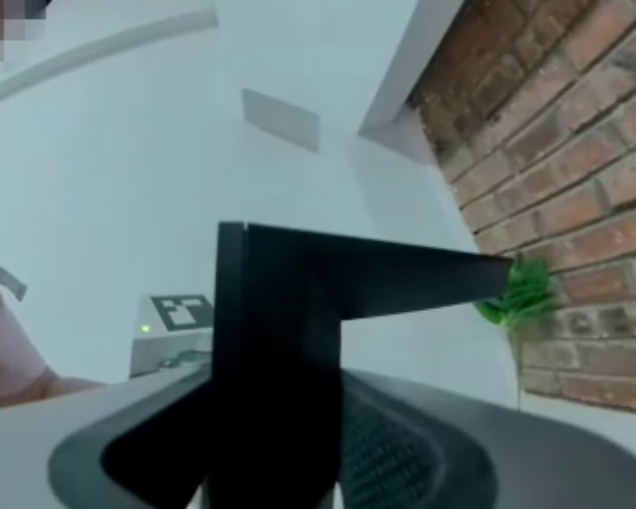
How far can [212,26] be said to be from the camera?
0.79m

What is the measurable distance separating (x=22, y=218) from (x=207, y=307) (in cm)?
80.5

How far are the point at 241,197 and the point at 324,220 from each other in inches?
8.52

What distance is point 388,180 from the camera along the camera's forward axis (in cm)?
62.0

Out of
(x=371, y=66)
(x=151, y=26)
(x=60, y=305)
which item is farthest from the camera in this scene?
(x=151, y=26)

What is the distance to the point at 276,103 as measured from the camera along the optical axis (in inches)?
25.17

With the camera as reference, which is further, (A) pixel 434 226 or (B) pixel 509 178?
(A) pixel 434 226

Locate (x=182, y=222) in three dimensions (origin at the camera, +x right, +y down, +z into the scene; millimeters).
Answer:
(-330, -74, 652)

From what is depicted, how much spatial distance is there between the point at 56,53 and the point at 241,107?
0.73 meters

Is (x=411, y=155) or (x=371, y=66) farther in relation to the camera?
(x=411, y=155)

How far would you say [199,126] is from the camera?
0.72 meters

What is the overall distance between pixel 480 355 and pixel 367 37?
25.25 inches

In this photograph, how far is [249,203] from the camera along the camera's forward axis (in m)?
0.70

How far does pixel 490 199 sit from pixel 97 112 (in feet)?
3.46

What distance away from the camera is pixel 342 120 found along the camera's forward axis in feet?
2.04

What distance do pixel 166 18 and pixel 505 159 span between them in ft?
3.48

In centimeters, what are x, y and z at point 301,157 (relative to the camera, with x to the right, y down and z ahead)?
(-4.0, -26.1, 74.8)

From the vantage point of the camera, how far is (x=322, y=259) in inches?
4.07

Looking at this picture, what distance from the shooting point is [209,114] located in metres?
0.73

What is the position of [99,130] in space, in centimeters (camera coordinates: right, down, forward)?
(-63.4, -35.7, 64.9)

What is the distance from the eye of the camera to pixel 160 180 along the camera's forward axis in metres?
0.66

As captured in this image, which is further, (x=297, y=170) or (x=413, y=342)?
(x=297, y=170)

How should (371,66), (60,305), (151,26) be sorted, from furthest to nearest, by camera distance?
(151,26) → (60,305) → (371,66)
